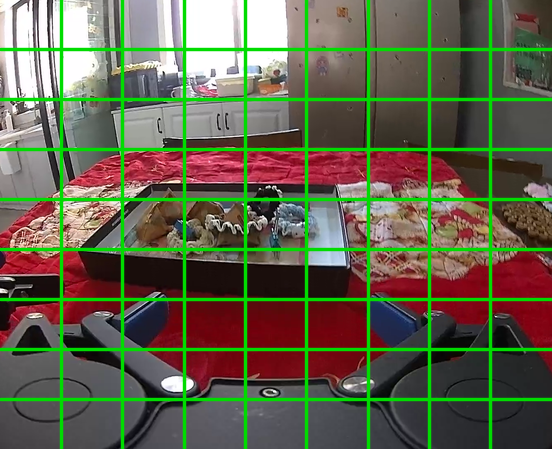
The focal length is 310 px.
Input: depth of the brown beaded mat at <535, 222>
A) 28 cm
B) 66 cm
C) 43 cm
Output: C
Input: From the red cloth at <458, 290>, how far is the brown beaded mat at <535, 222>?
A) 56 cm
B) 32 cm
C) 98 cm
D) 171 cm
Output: B
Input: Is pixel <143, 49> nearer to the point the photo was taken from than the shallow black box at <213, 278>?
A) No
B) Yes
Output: A
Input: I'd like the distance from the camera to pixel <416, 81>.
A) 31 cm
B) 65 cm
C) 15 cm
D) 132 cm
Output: D
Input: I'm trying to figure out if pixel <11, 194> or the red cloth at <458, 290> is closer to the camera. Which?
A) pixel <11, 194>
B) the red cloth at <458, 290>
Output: B
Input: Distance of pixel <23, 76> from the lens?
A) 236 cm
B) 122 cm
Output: A
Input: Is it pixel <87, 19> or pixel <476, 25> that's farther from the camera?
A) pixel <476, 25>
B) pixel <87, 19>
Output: B
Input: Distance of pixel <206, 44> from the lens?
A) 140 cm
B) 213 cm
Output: B
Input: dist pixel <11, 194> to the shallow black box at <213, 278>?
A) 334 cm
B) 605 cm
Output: A
